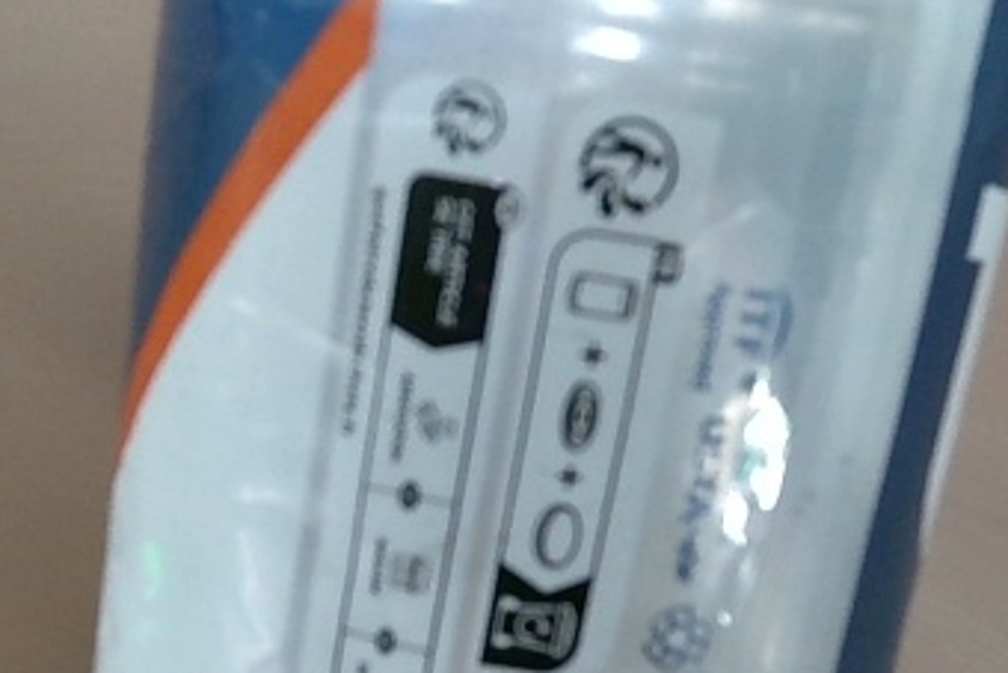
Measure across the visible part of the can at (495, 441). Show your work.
Real size ≈ 6.6 cm
Edge pixels: (126, 407), (938, 484)
Size in the image = √((938 − 126)² + (484 − 407)²) = 816 px
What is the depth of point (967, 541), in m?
0.262
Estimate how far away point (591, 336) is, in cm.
8.1
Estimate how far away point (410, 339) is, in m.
0.082
